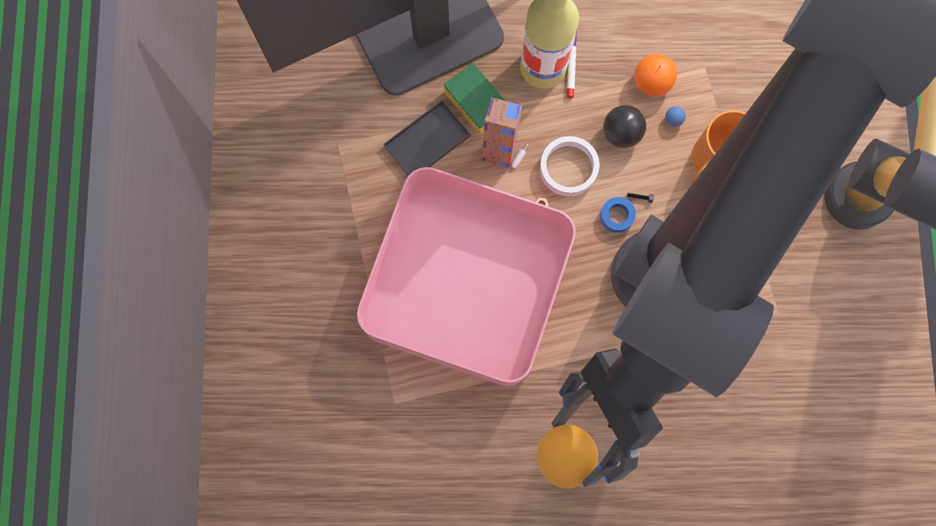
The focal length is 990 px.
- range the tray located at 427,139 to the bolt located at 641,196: 0.36 metres
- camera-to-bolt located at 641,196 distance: 1.58 metres
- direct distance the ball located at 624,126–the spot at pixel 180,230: 0.69 metres
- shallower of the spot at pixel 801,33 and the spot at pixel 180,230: the spot at pixel 801,33
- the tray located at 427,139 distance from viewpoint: 1.60 metres
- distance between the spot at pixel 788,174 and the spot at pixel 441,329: 0.78 metres
